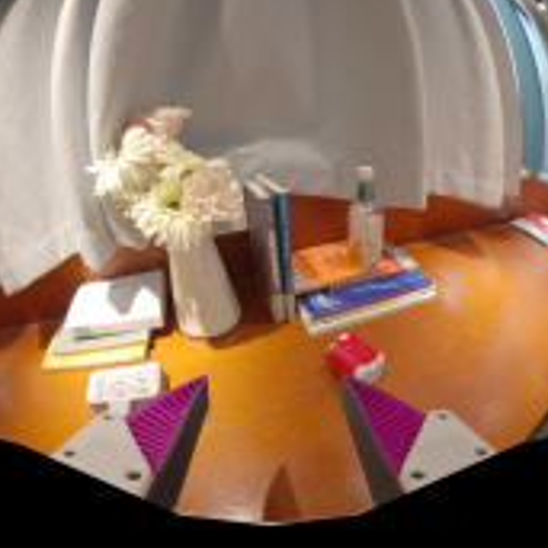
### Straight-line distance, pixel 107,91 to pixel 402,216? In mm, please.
roughly 727 mm

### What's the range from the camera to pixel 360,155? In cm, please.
roughly 54 cm

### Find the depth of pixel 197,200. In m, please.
roughly 0.34 m

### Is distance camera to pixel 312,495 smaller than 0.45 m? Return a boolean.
true

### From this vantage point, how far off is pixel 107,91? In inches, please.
roughly 11 in

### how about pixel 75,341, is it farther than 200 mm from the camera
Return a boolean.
true

